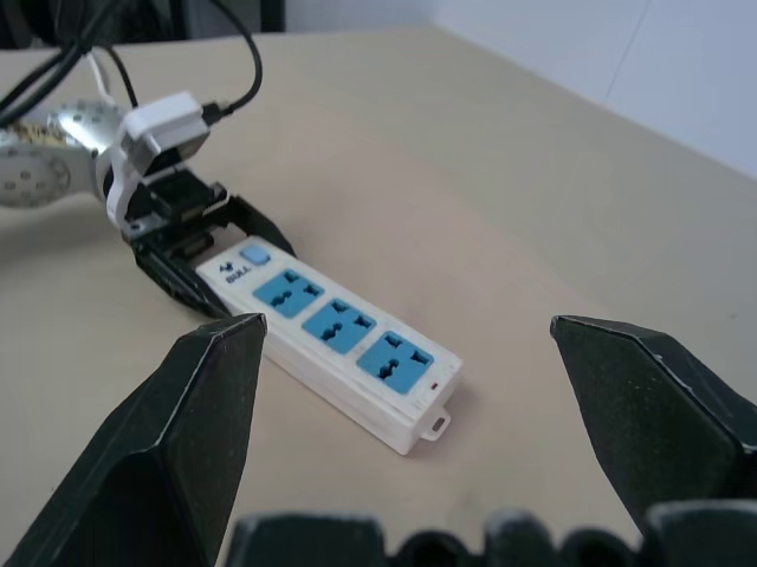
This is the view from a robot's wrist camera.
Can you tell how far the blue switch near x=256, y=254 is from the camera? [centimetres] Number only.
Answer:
31.5
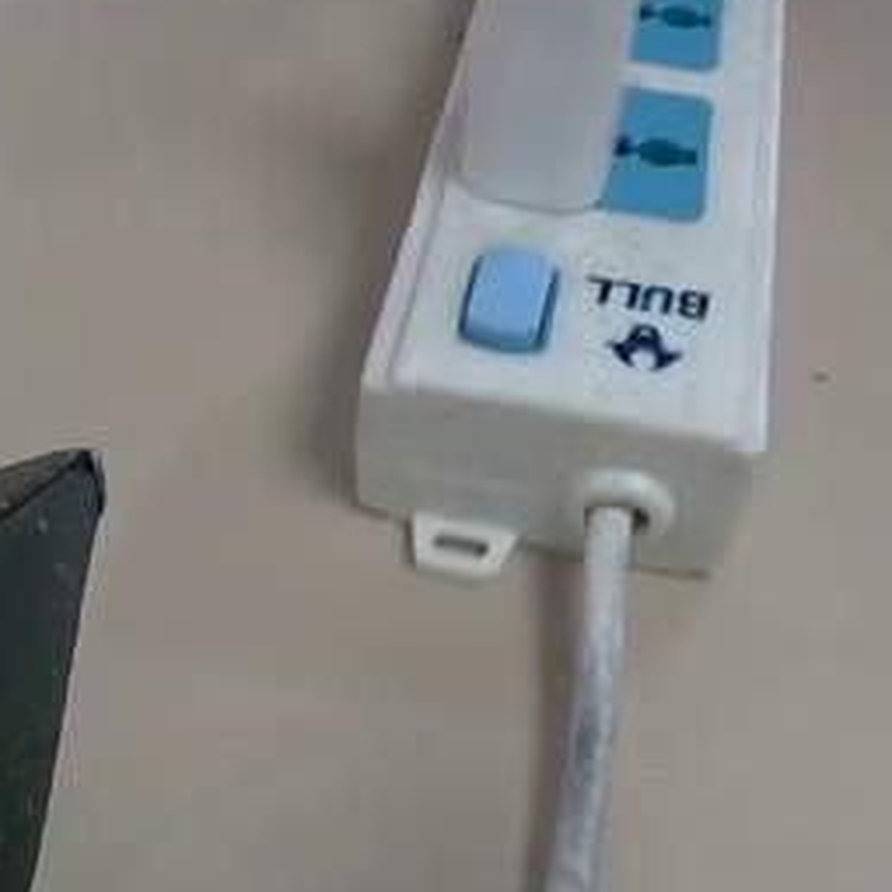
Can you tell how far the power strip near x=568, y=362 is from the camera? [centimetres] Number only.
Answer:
19.3
